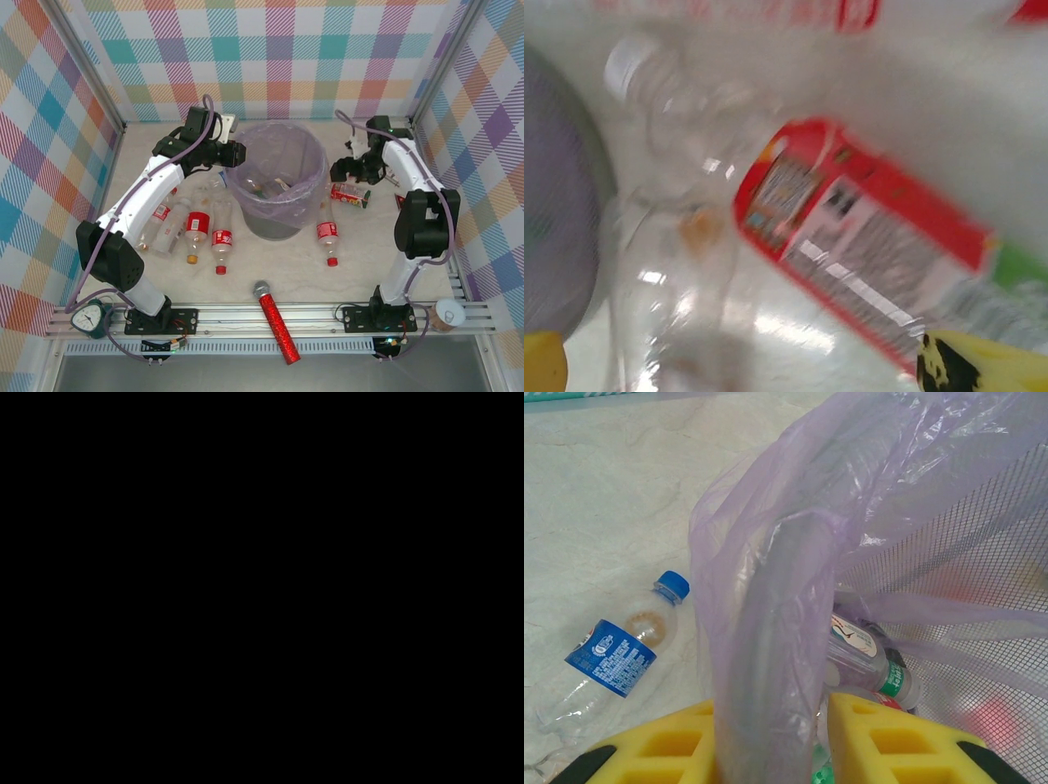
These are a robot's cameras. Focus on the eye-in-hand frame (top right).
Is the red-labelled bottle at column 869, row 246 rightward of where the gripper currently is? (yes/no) yes
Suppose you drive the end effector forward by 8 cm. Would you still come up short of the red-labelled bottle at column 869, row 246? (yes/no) no
